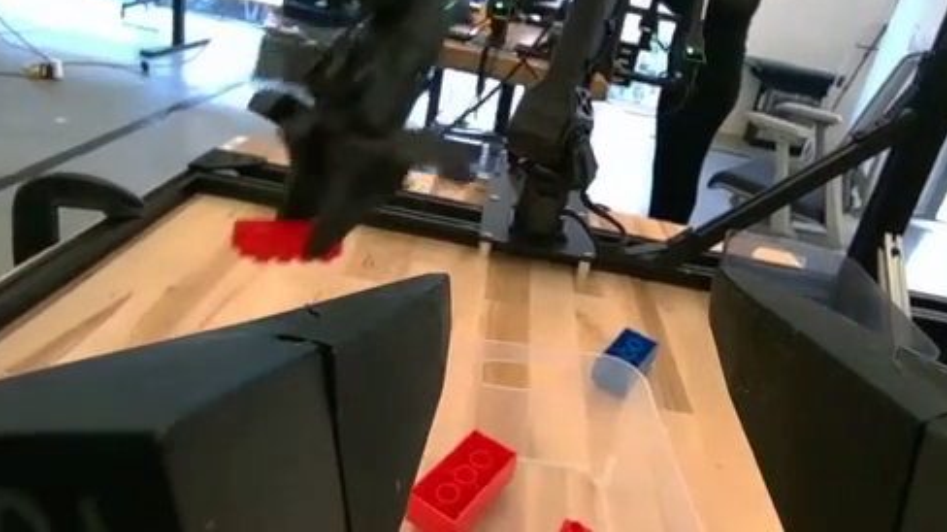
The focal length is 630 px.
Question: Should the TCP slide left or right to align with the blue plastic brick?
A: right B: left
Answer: A

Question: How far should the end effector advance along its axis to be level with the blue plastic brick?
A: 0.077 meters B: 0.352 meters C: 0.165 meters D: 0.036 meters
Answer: B

